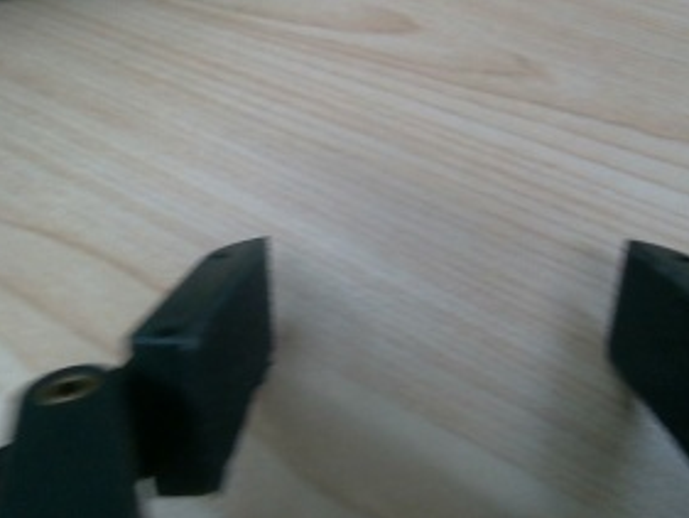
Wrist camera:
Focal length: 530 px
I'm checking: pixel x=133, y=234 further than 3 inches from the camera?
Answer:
yes
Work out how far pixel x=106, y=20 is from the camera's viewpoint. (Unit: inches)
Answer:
around 6.1 inches
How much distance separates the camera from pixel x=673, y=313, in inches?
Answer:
around 2.8 inches
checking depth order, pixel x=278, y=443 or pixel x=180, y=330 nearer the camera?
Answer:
pixel x=180, y=330
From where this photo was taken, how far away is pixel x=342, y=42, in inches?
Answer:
around 5.6 inches
